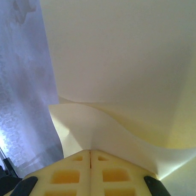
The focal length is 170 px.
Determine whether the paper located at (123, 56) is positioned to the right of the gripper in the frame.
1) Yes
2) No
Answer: 1
